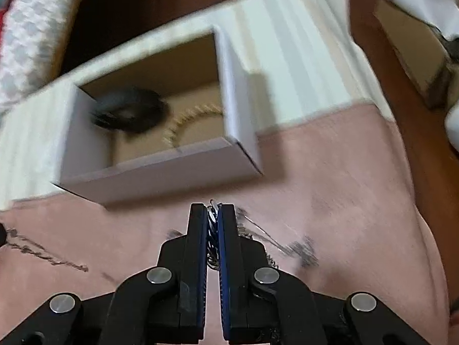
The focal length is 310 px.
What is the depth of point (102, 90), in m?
0.338
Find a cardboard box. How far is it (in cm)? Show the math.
Pixel: (183, 84)
Opposite edges: (137, 60), (162, 194)
Size in pixels = sqrt((162 - 137)^2 + (194 - 60)^2) = 136 px
Real size ≈ 13.8 cm
Distance from the camera = focal length * real size / size in pixels = 310 * 13.8 / 136 = 31.5 cm
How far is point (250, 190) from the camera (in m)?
0.269
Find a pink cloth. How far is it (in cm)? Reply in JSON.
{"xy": [336, 183], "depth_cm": 24.2}
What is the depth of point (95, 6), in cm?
156.0
